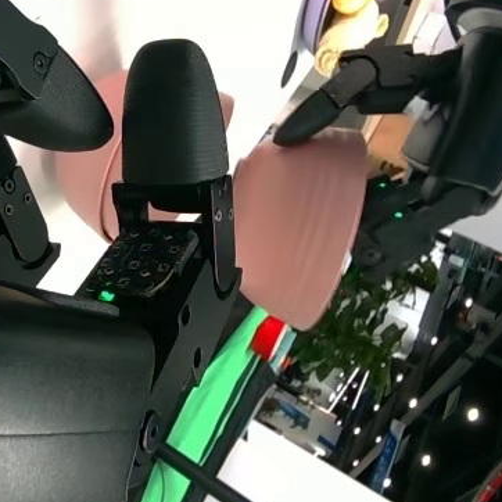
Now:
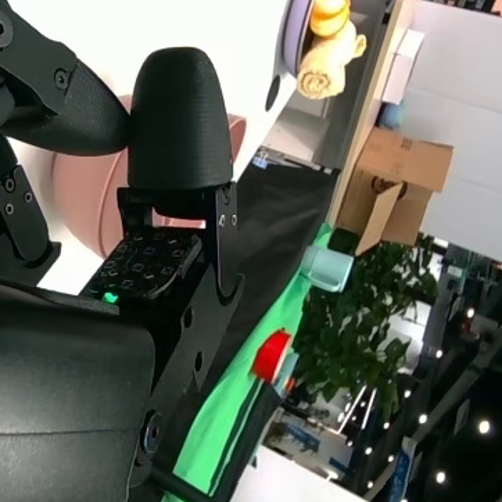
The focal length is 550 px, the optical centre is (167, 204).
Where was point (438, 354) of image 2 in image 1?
[433, 341]
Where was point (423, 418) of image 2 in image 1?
[413, 402]
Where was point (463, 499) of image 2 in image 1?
[447, 482]
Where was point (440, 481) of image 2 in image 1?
[425, 464]
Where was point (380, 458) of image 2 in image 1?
[368, 438]
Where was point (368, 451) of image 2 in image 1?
[356, 431]
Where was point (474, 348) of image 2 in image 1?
[470, 337]
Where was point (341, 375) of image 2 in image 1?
[336, 355]
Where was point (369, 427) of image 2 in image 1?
[359, 408]
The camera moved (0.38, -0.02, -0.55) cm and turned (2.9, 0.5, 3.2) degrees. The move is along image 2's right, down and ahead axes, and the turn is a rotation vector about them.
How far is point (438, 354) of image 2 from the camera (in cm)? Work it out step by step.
Same point in image 1: (433, 341)
Lens distortion: small
Without the rotation = (433, 341) rotated by (-2.9, -0.5, -3.2) degrees = (439, 355)
Shift in x = 439 − 438 = 1 px, too small to triangulate
Estimated depth ≈ 540.1 cm
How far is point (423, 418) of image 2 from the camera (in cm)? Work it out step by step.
Same point in image 1: (413, 402)
Lens distortion: small
Without the rotation = (413, 402) rotated by (-2.9, -0.5, -3.2) degrees = (424, 419)
Shift in x = 424 − 423 = 1 px, too small to triangulate
Estimated depth ≈ 532.5 cm
